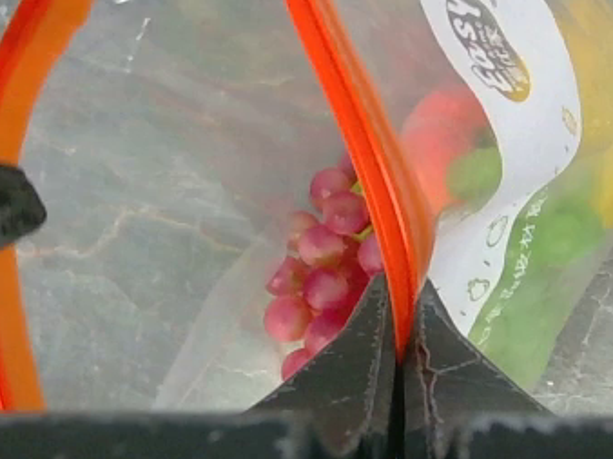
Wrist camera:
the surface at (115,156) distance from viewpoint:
0.433 metres
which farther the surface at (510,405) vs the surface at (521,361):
The surface at (521,361)
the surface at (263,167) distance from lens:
0.402 metres
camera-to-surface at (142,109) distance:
0.427 metres
